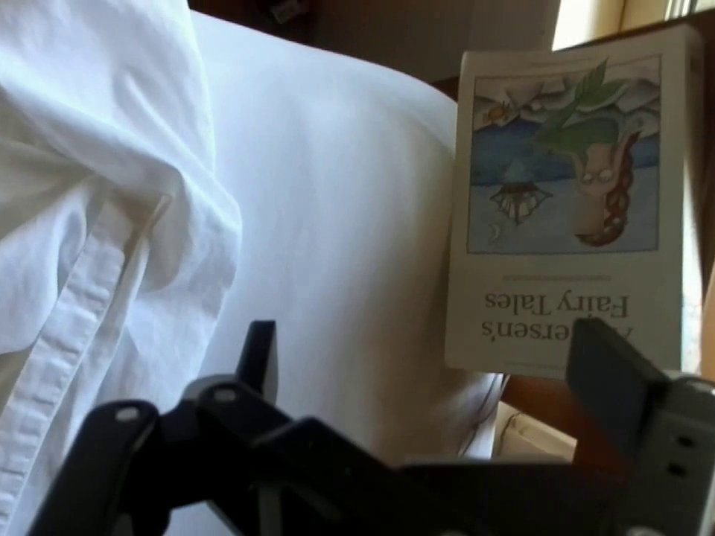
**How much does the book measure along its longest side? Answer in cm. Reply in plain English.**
The physical length of the book comes to roughly 19.7 centimetres.

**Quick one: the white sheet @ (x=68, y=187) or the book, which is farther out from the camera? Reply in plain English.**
Between the book and the white sheet, the more distant from the lens is the book.

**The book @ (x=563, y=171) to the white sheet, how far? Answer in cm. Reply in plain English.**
Going straight from the book to the white sheet covers 26.9 centimetres.

